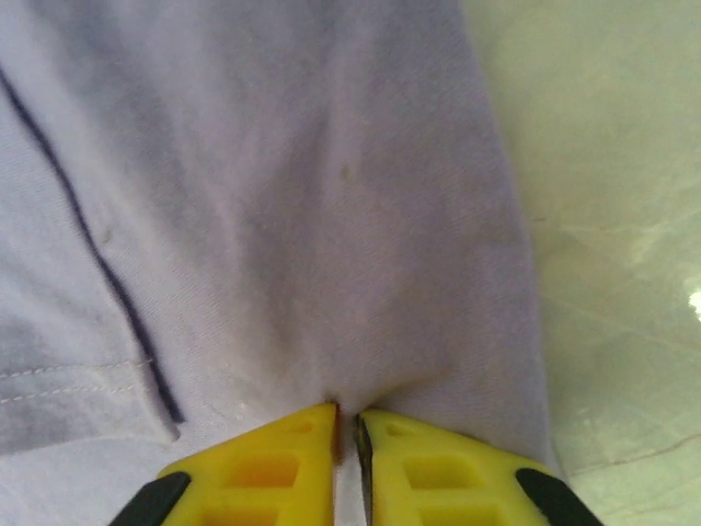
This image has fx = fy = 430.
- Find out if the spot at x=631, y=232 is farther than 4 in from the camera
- No.
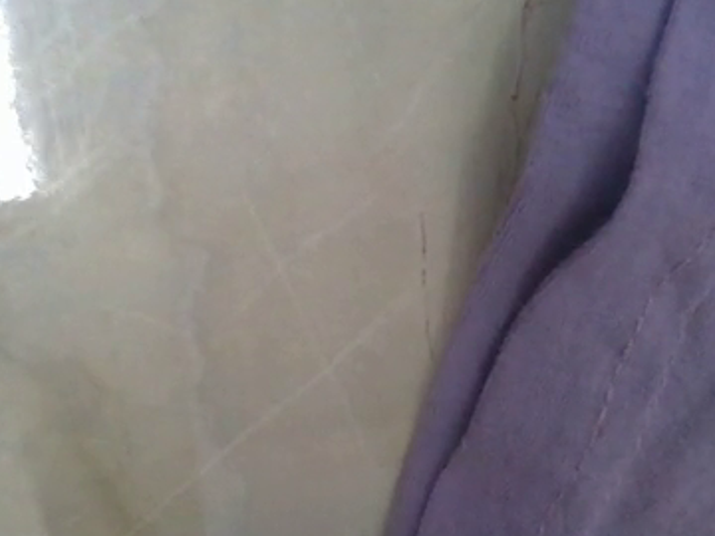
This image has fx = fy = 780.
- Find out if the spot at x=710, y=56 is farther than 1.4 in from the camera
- Yes.
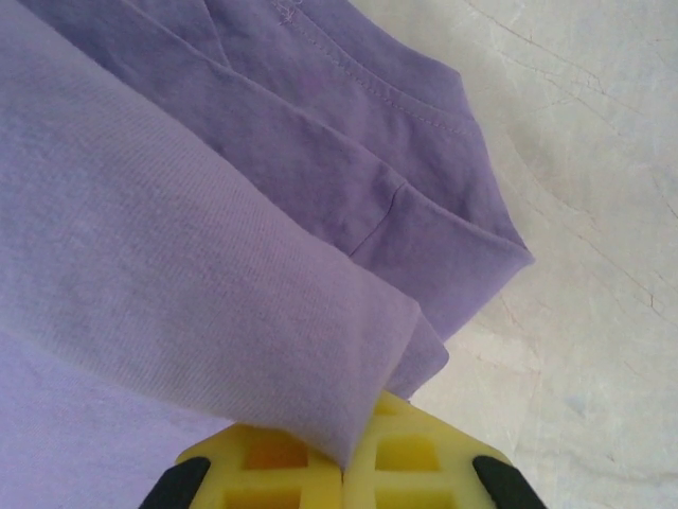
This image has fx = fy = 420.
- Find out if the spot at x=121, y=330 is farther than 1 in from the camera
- Yes.
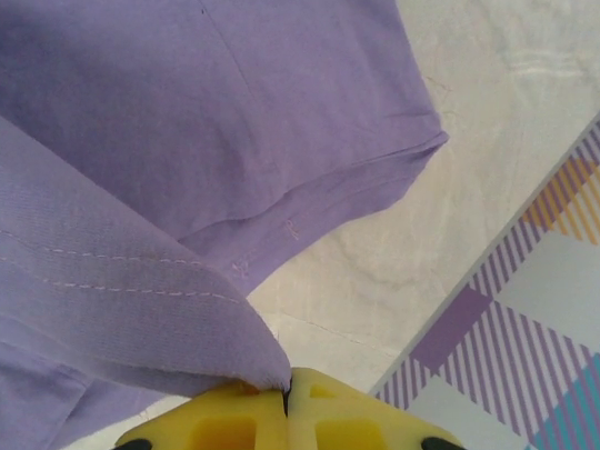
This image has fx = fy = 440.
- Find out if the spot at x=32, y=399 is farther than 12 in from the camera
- No.
